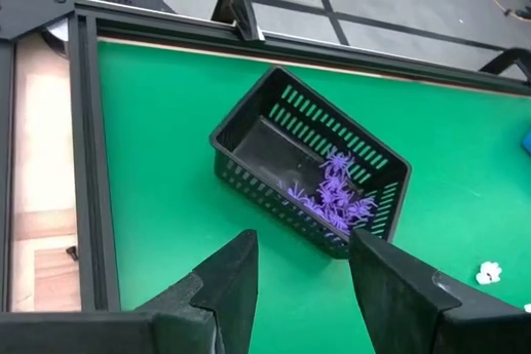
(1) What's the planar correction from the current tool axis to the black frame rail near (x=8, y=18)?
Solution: left by 0.19 m / up by 0.09 m
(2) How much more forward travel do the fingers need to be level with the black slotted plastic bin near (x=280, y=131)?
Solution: 0.22 m
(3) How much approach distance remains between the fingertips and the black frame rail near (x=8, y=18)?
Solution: 0.15 m
